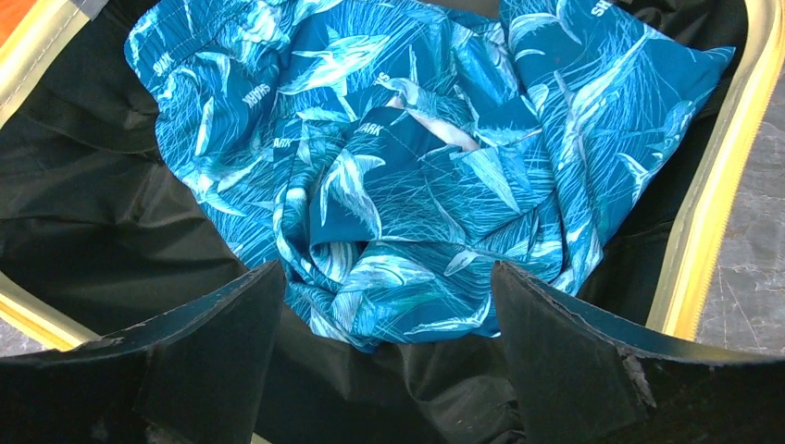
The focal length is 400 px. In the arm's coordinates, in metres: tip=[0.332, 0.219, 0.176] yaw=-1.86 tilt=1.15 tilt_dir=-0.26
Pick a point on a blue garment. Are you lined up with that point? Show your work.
Blue garment: at (407, 141)
Where the gripper would land, going straight down: (398, 291)
Offset right in the image ≈ 0.007 m
Offset up in the image ≈ 0.103 m
Image right, in the arm's axes = (cos(yaw), sin(yaw)) = (cos(-1.86), sin(-1.86)) = (-0.285, -0.958)
Image up, in the arm's axes = (-sin(yaw), cos(yaw)) = (0.958, -0.285)
Move = offset right × image right + offset up × image up = 0.007 × (-0.285, -0.958) + 0.103 × (0.958, -0.285) = (0.097, -0.036) m
Target = tip + move = (0.332, 0.219) + (0.097, -0.036) = (0.429, 0.183) m
Length of the move = √(0.097² + (-0.036)²) = 0.103 m
Lined up (within 0.02 m)? 0.103 ≥ 0.02, so no
